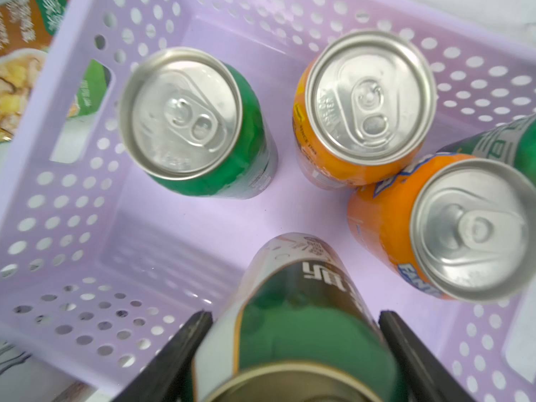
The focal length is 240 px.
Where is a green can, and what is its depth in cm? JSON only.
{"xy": [194, 130], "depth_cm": 10.4}
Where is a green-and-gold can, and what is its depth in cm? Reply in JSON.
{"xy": [294, 344], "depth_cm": 5.6}
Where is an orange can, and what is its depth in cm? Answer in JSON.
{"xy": [365, 93], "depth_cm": 10.3}
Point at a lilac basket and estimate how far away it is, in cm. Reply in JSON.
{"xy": [101, 257], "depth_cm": 21.8}
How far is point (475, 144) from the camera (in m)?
0.148
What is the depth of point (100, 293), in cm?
19.1
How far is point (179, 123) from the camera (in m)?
0.104
